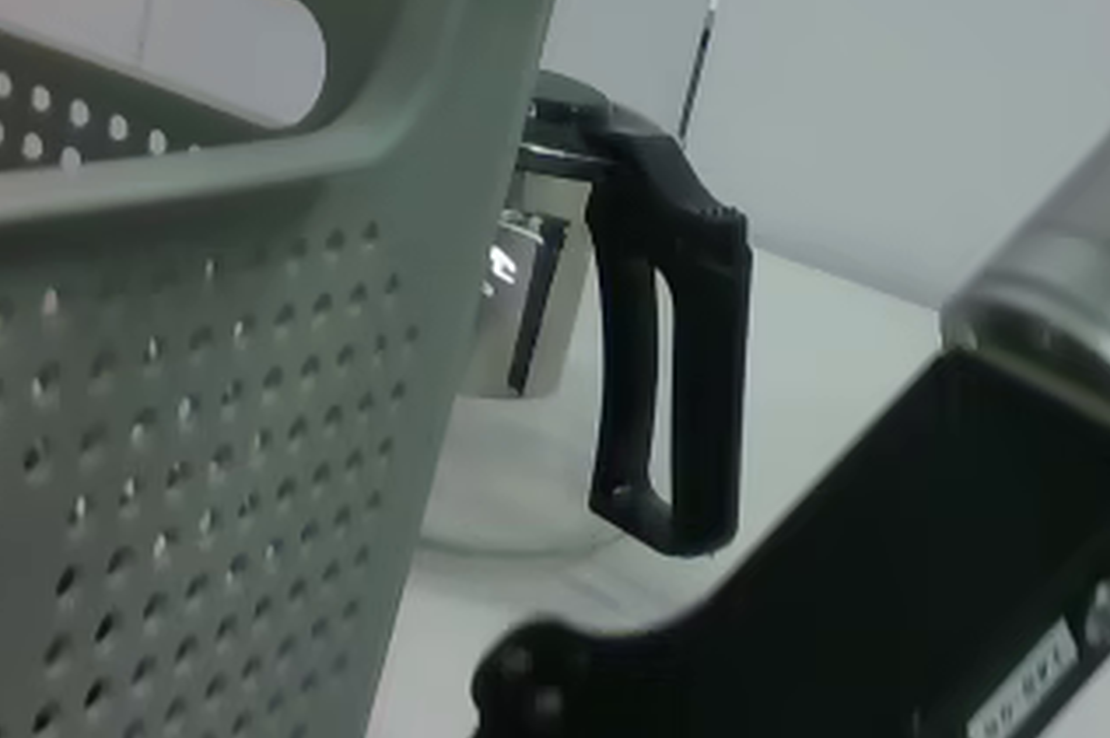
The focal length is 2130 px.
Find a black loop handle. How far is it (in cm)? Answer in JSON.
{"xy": [653, 218], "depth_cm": 54.0}
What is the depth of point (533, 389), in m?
0.599
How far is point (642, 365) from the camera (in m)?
0.566
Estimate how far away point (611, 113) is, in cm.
56.3
